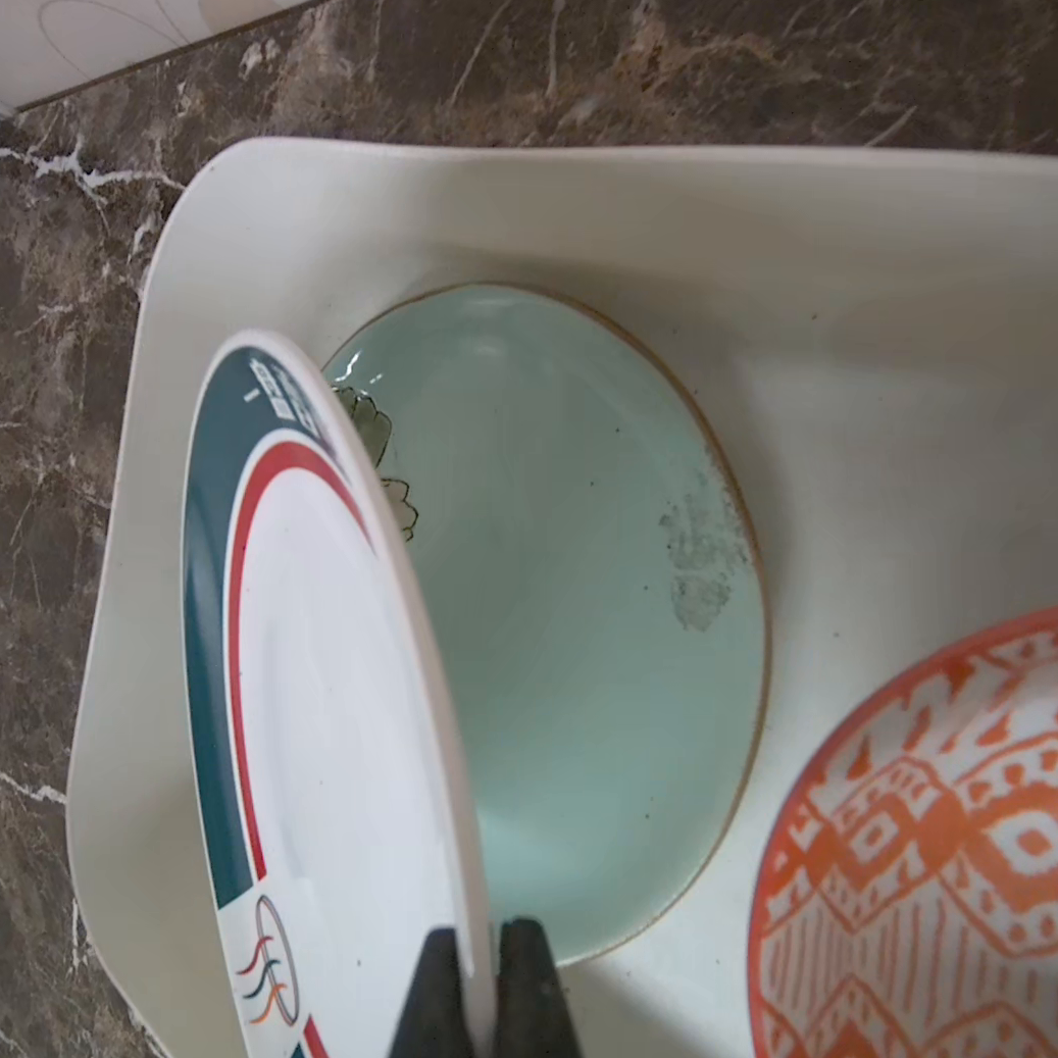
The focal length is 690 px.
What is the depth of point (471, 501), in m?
0.224
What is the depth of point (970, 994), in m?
0.124
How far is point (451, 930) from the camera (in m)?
0.088
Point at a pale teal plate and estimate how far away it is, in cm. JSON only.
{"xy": [544, 451], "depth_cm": 20.7}
